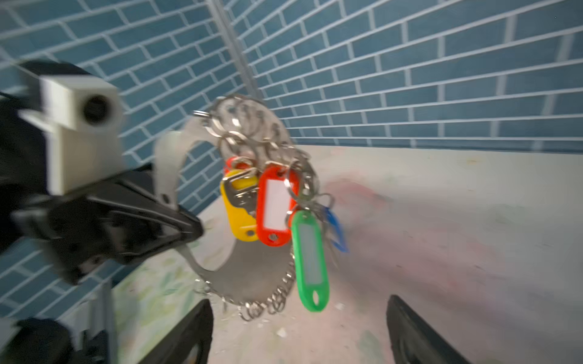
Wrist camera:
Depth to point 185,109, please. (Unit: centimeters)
67.7 cm
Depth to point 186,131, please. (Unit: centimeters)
14.6 cm
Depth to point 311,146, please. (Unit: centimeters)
73.7 cm
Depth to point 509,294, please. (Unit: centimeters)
23.8 cm
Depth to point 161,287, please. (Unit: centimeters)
49.0 cm
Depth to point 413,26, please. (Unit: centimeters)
39.6 cm
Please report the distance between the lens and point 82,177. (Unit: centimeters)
14.8 cm
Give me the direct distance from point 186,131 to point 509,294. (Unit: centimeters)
37.2 cm
